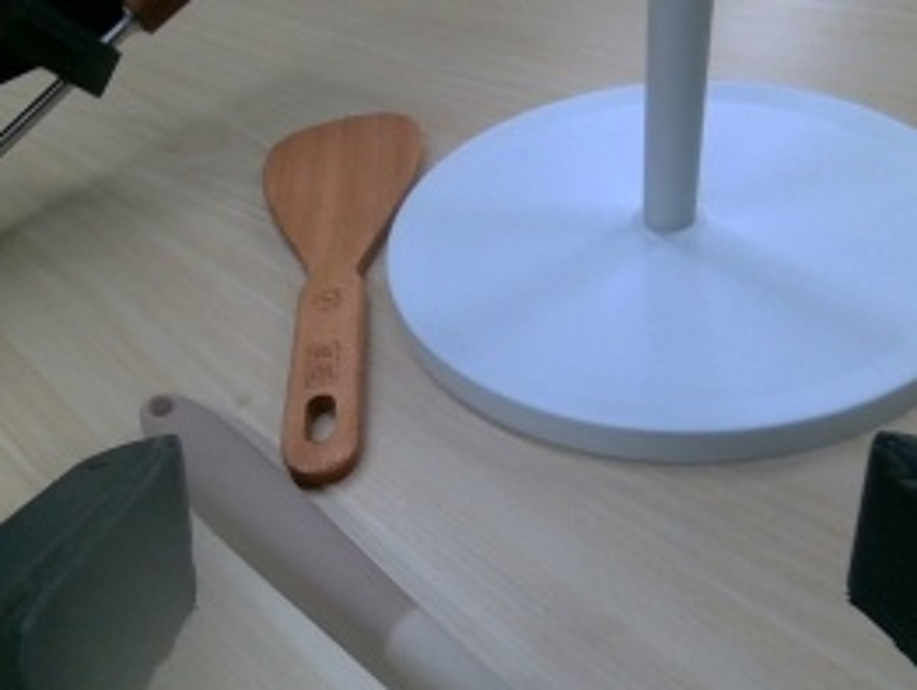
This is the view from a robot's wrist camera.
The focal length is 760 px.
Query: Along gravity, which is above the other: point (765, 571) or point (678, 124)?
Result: It's point (678, 124).
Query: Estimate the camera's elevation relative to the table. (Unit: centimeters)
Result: The camera is at 17.0 cm.
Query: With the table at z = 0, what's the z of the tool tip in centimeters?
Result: The tips are 8.1 cm up.
